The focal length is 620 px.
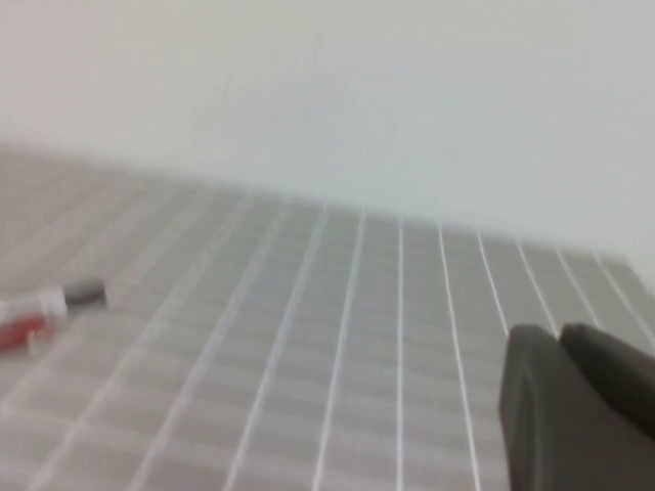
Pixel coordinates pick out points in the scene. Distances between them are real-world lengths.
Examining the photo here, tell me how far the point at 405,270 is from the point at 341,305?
102 millimetres

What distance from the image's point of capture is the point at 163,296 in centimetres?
48.7

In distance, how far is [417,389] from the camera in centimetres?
43.6

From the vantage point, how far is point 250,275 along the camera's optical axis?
1.764ft

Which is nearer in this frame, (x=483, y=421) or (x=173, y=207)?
(x=483, y=421)

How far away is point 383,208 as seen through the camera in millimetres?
675

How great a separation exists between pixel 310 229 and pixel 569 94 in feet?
0.92

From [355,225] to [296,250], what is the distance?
0.10 metres

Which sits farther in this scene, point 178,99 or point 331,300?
point 178,99

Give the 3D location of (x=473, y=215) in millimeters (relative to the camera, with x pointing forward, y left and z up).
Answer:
(663, -165, 40)

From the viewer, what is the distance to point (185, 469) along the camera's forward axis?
33.8 cm

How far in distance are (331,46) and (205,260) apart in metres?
0.24

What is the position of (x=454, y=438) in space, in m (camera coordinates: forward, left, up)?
(0.397, -0.087, -0.119)

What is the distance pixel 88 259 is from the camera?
20.33 inches

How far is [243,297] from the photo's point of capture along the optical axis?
0.51 metres

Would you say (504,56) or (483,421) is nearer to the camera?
(483,421)

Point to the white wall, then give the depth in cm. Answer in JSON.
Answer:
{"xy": [328, 92], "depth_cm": 62.8}

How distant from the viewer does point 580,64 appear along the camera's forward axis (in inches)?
22.73
